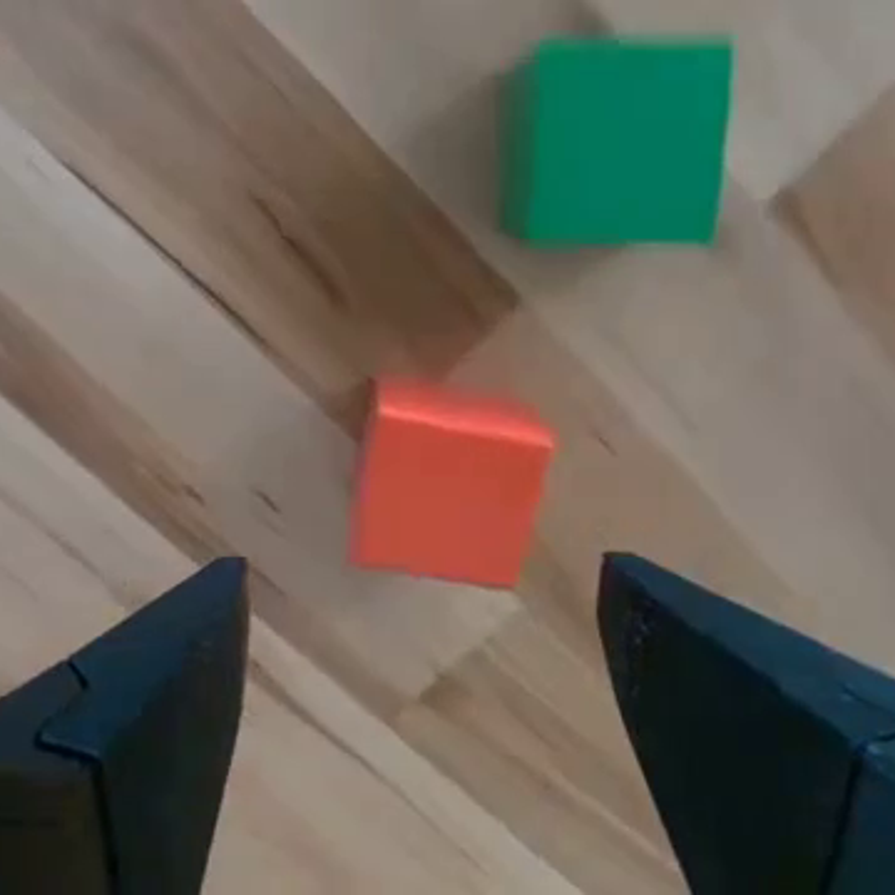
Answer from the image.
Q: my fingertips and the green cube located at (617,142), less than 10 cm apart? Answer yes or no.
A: Yes
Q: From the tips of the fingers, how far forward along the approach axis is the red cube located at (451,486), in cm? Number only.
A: 3.2
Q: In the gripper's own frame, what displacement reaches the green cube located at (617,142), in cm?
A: 2.9 to the right; 5.6 up; 3.5 forward
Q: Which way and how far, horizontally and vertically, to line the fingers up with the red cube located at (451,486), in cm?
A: 0.6 to the right; 0.1 up
